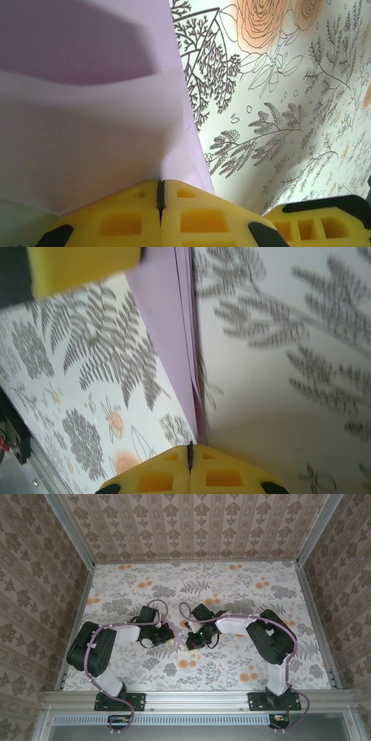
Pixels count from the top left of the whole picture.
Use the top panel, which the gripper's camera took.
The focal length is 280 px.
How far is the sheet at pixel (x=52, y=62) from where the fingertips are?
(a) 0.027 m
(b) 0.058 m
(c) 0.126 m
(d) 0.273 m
(b) 0.058 m
